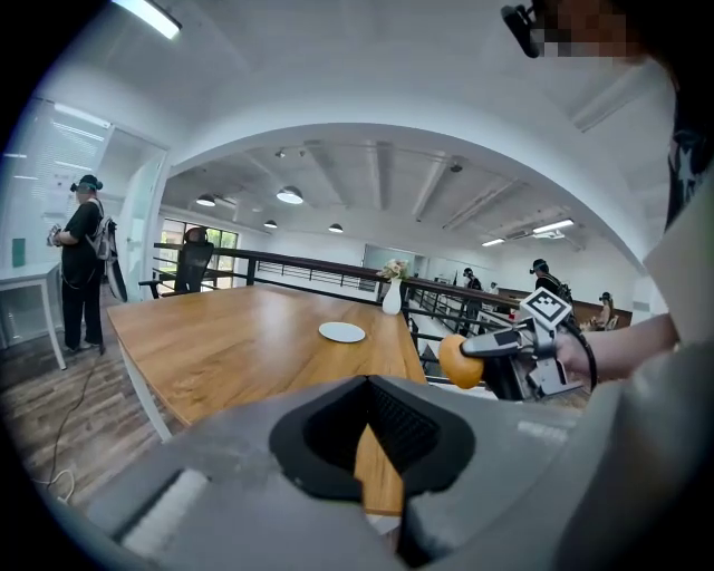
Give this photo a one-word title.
Workspace
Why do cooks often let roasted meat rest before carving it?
Resting helps the meat hold on to its juices, so it stays moist when it is sliced.
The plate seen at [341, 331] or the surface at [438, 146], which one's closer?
The plate seen at [341, 331].
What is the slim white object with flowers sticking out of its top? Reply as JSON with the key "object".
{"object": "vase"}
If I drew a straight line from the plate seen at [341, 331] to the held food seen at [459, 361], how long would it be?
0.40 m.
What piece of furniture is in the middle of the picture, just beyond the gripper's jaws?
A wooden table
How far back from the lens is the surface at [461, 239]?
5.10 m.
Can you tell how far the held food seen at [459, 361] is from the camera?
0.22 m.
